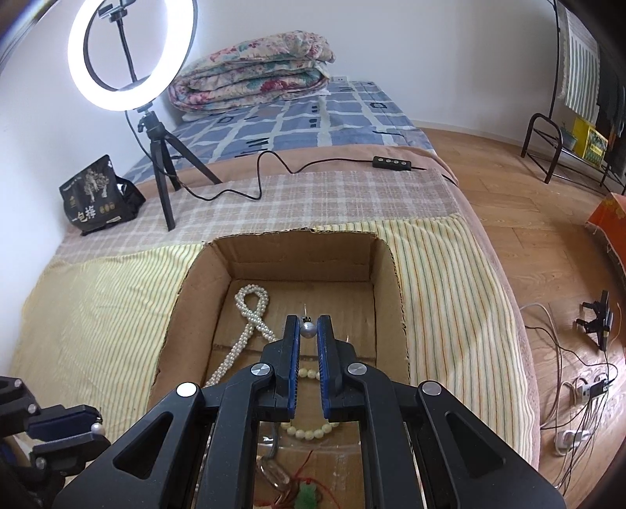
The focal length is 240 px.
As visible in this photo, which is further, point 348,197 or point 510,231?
point 510,231

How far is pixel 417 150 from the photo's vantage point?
425 mm

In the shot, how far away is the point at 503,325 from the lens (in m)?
0.179

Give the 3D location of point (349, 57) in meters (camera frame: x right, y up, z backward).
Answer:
(0.239, 1.177, -1.014)

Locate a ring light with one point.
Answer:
(131, 55)

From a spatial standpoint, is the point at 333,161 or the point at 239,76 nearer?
the point at 333,161

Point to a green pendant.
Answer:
(307, 499)

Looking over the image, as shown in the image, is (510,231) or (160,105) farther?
(160,105)

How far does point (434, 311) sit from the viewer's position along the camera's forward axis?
0.207 meters

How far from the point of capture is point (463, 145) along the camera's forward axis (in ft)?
3.641

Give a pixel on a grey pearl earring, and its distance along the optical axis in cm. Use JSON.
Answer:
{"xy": [308, 330], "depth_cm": 12.1}

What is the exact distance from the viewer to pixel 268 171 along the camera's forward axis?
0.412 m

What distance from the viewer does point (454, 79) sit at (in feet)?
3.173

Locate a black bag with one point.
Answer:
(94,196)

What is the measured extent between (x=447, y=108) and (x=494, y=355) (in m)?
1.627

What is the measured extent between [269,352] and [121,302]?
305mm

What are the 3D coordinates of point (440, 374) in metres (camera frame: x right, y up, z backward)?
(0.114, -0.098, -0.169)

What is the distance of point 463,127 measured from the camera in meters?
1.211

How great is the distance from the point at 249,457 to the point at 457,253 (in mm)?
278

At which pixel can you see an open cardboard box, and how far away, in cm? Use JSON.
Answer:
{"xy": [204, 290], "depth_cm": 21.0}

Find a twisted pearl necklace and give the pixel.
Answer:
(250, 313)

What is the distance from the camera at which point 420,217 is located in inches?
11.57

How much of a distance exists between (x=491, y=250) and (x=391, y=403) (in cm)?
31.2
